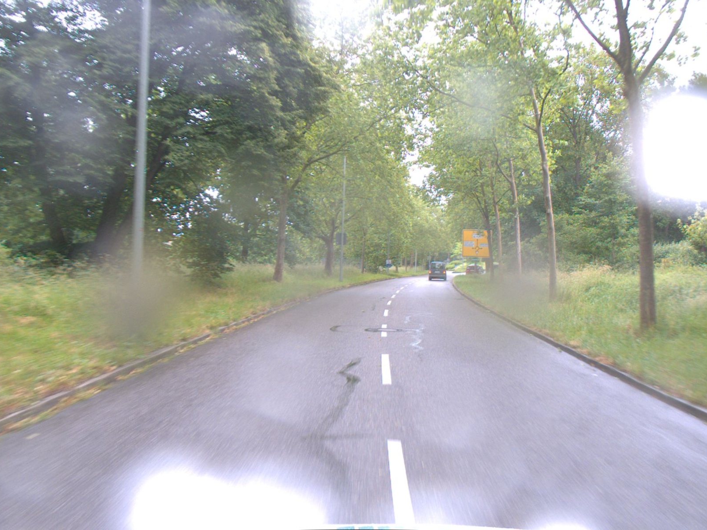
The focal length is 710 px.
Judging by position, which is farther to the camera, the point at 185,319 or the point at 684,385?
the point at 185,319

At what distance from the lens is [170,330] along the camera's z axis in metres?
12.7

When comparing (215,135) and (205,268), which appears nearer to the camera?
(215,135)

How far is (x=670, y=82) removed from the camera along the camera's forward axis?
17.8 m

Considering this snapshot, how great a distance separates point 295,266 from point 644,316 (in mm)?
36972

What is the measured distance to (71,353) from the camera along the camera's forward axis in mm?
9169

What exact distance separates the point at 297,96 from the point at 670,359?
1809 centimetres

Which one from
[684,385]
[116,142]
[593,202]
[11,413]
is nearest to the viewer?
[11,413]

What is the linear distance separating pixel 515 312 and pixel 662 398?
40.0 ft

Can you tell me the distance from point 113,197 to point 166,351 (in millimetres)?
14817

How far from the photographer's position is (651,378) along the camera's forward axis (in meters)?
9.77

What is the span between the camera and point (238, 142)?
25.1m

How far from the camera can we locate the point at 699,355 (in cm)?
1050

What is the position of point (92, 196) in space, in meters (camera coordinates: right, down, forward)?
(-8.75, -2.19, 23.93)

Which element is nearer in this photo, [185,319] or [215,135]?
[185,319]

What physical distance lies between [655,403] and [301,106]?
20362 mm

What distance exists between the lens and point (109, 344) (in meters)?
10.1

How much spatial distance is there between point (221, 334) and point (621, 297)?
12.1m

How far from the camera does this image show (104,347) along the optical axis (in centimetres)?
957

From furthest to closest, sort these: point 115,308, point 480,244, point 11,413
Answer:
point 480,244 > point 115,308 > point 11,413

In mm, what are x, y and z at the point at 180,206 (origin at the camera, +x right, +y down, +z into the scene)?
(-7036, -2274, 29116)

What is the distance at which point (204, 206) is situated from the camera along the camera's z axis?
27235 mm

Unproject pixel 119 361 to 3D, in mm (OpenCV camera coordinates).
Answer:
(-3168, 1243, 9667)
